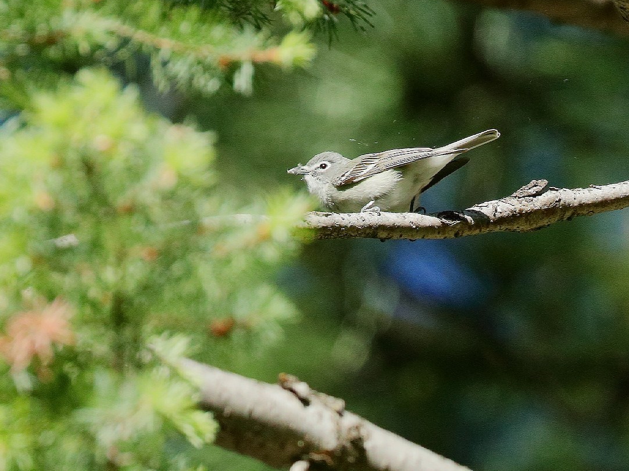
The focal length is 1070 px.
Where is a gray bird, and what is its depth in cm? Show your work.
Pixel: (384, 175)
Edges: (309, 190), (497, 136)
Apparent span = √((497 - 309)² + (190 - 136)²) = 196 px
Actual span ≈ 12.5 cm
Depth = focal length × actual span / apparent span = 1070 × 12.5 / 196 = 68.2 cm
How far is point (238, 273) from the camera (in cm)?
40.5
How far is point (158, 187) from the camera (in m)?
0.389
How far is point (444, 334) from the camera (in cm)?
81.6
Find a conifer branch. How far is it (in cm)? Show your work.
Pixel: (194, 49)
Edges: (104, 26), (280, 63)
Apparent span = √((280 - 104)² + (63 - 26)²) = 180 px
Actual span ≈ 7.7 cm
Depth = focal length × actual span / apparent span = 1070 × 7.7 / 180 = 45.8 cm
